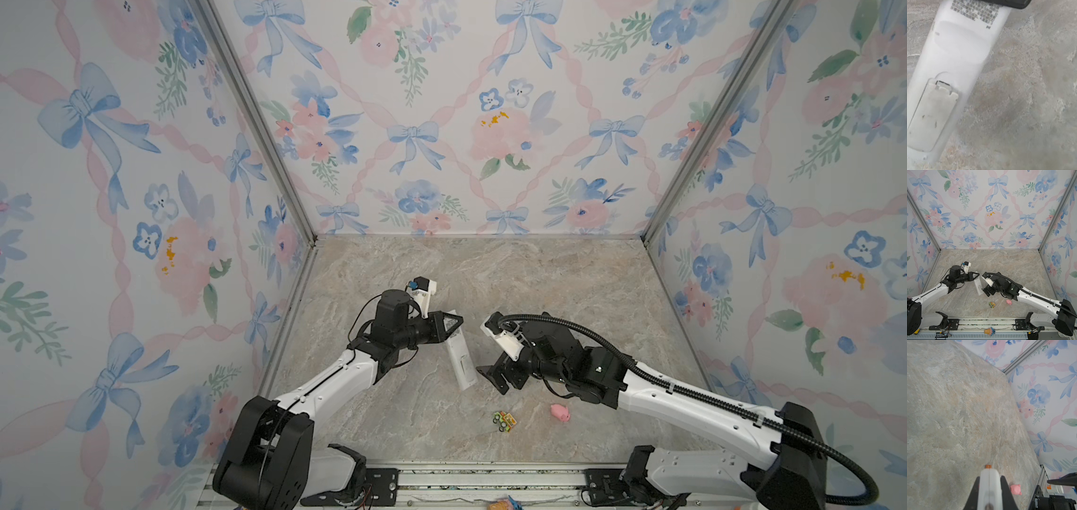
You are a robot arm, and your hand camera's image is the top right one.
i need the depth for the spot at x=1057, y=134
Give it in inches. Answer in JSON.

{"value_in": 11.8}

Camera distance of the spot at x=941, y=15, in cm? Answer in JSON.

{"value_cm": 14.7}

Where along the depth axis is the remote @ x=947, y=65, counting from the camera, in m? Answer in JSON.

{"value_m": 0.161}

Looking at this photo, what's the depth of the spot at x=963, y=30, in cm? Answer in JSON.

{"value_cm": 15.3}

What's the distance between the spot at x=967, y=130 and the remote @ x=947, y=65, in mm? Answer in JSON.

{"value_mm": 142}

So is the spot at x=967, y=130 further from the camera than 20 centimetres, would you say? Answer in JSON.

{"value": true}

